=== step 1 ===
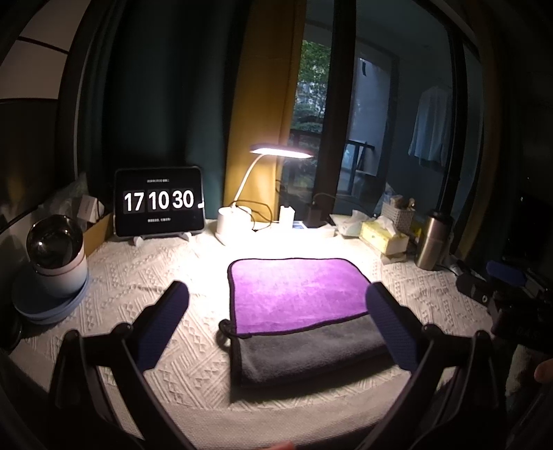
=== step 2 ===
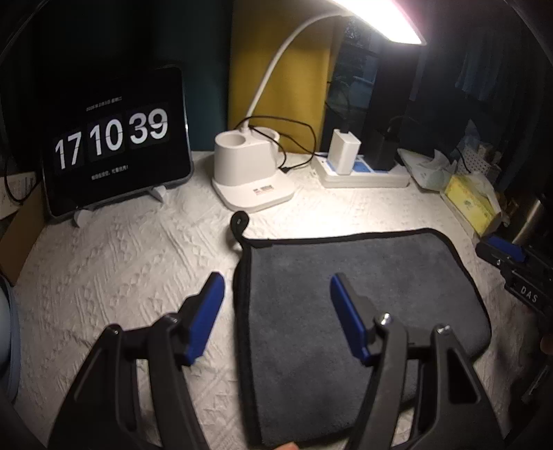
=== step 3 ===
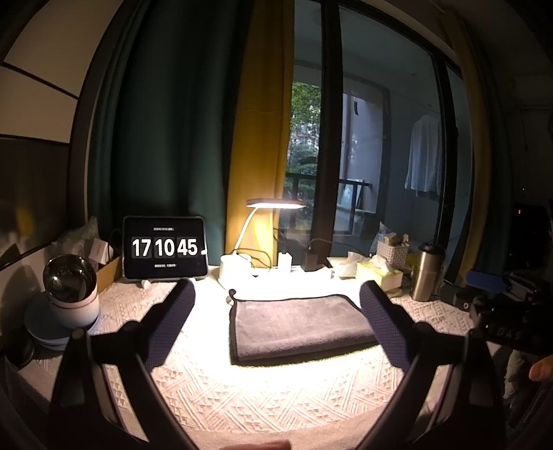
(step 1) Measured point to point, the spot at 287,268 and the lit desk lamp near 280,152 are 24.9 cm apart.
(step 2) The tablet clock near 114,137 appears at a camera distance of 21.5 cm.
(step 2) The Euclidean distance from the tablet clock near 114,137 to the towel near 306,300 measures 31.9 cm.
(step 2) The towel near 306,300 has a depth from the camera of 18.4 cm.
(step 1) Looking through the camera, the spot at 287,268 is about 46.6 cm away.
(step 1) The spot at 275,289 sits 39.4 cm from the camera.
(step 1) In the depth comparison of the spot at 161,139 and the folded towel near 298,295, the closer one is the folded towel near 298,295.
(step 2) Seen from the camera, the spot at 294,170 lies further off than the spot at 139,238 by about 13.4 cm.
